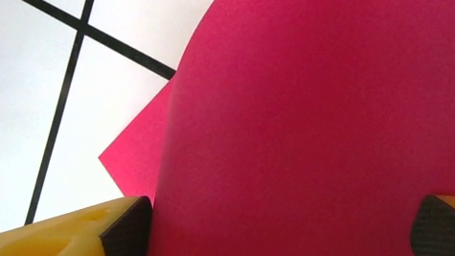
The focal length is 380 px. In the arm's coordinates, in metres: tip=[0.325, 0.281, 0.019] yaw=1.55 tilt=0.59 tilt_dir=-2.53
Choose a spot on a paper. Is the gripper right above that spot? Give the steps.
Paper: pixel (377, 72)
Going straight down, the gripper lands at: (293, 211)
Error right in the picture: about 0.021 m
Error up in the picture: about 0.034 m
Picture right, in the arm's axes = (cos(yaw), sin(yaw)) = (cos(1.55), sin(1.55)) = (0.021, 1.000)
Picture up, in the arm's axes = (-sin(yaw), cos(yaw)) = (-1.000, 0.021)
Move = error right * picture right + error up * picture up = 0.021 * (0.021, 1.000) + 0.034 * (-1.000, 0.021) = (-0.034, 0.022) m
New position = tip + move = (0.325, 0.281) + (-0.034, 0.022) = (0.291, 0.303) m
Length of the move = sqrt((-0.034)^2 + 0.022^2) = 0.040 m
Lined up (within 0.02 m)? 0.040 >= 0.02, so no
